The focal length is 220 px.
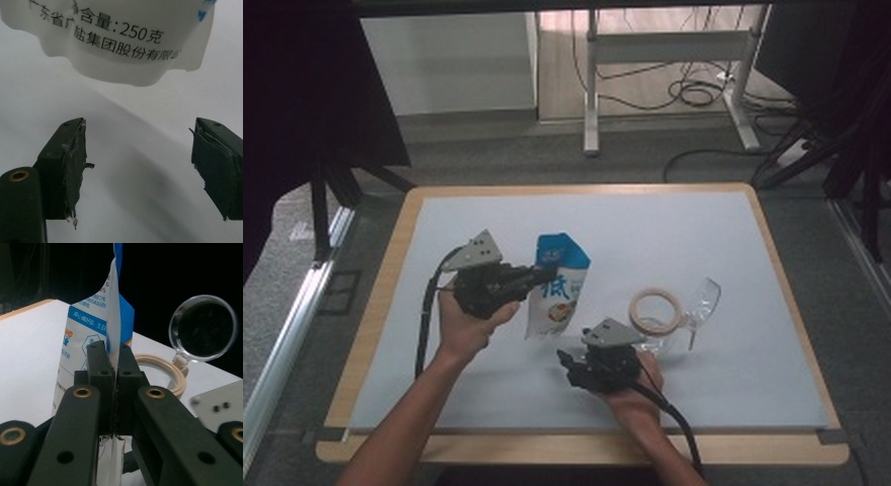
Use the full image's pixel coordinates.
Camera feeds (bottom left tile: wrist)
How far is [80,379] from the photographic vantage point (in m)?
0.095

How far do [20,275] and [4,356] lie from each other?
1.531 metres

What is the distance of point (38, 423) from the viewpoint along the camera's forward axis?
0.279m

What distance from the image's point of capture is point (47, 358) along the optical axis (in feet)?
1.275

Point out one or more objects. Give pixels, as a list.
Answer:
- blue-and-white bag [90,338]
- tape ring [166,372]

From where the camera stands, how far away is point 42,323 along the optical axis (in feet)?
1.586

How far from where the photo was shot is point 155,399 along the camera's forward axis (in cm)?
7.6

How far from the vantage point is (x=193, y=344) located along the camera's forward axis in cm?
29.7

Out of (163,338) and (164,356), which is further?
(163,338)

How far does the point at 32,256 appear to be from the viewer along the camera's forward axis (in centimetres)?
147.4

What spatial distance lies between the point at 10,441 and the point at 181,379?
24.6 centimetres

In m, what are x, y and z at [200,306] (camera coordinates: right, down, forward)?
(0.097, -0.072, 0.286)

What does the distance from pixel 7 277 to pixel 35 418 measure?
1.738 metres

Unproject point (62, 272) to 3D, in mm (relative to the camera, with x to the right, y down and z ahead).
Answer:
(-413, -642, 1485)

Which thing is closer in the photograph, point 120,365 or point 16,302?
point 120,365

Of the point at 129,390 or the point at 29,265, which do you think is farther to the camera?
the point at 29,265

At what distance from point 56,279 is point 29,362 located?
1.326 metres

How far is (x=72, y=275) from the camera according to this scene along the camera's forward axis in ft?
4.888
